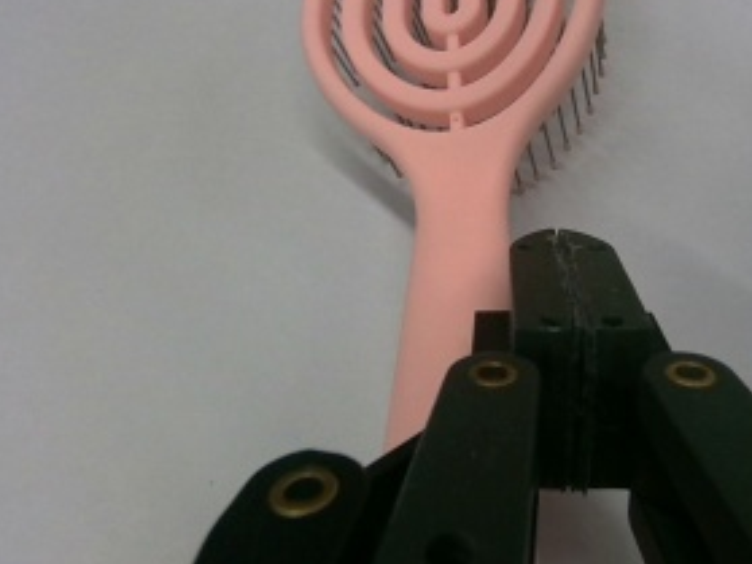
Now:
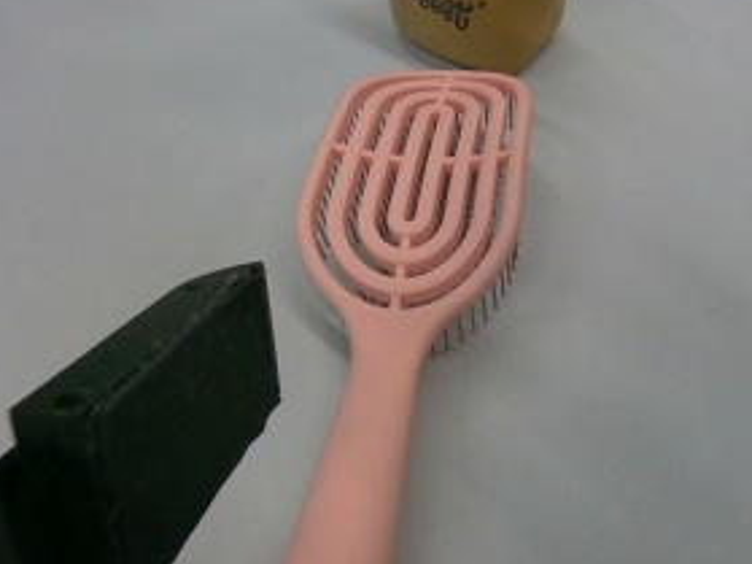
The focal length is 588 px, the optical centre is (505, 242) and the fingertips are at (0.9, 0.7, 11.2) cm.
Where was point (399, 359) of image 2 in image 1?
[476, 188]
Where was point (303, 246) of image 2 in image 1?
[322, 79]
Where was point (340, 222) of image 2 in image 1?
[363, 39]
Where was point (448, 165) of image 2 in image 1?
out of view
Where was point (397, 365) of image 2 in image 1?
[476, 195]
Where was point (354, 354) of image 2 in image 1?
[418, 200]
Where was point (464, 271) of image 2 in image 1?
[540, 60]
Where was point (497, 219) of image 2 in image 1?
out of view
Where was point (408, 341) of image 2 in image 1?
[483, 164]
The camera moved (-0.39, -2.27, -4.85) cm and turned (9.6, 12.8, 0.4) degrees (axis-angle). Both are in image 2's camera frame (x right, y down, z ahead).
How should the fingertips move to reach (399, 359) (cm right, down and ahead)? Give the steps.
In image 1: (476, 188)
Lens distortion: small
Corrected for the turn = (476, 188) rotated by (-9.6, -12.8, -0.4) degrees = (340, 288)
Disparity in y = 288 - 359 = -71 px
Pixels from centre = 288 - 242 = 46 px
Depth = (focal length * move down - pixels from centre * move ahead) / disparity = (588 * (-2.27) - 46 * (-4.85)) / (-71) = (-1334.76 - (-223.1)) / (-71) = -1111.66 / (-71) = 15.7 cm
Right of the camera = (x - centre x) * depth / focal length = (399 - 505) * 15.7 / 588 = -2.8 cm
Down from the camera = (y - centre y) * depth / focal length = (359 - 242) * 15.7 / 588 = 3.1 cm
Offset = (right, down, depth) - fingertips = (-2.8, 3.1, 15.7) - (0.9, 0.7, 11.2) = (-3.7, 2.4, 4.5) cm
If I closed now, would that point be between the fingertips? no
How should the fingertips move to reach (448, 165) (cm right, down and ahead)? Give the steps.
In image 1: out of view, so can't triangulate
Depth by eye ≈ 19.8 cm
Right of the camera = (x - centre x) * depth / focal length = (448 - 505) * 19.8 / 588 = -1.9 cm
Down from the camera = (y - centre y) * depth / focal length = (165 - 242) * 19.8 / 588 = -2.6 cm
Offset = (right, down, depth) - fingertips = (-1.9, -2.6, 19.8) - (0.9, 0.7, 11.2) = (-2.8, -3.3, 8.6) cm
If I closed now, would that point be between the fingertips? no
